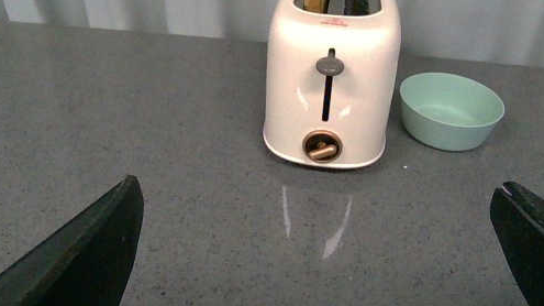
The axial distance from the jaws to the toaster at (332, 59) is 10.3 in.
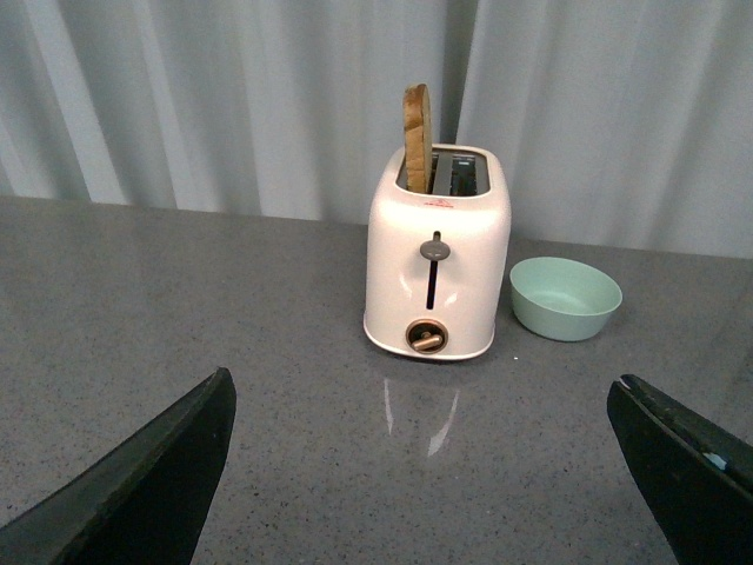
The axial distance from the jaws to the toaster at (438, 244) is 10.3 in.
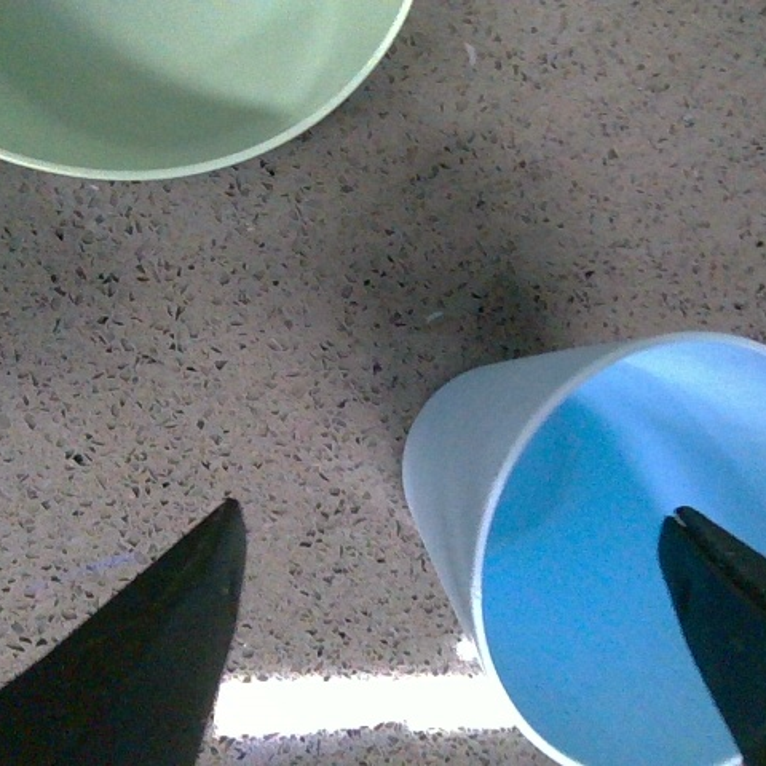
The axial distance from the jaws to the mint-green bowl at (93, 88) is 3.4 in.
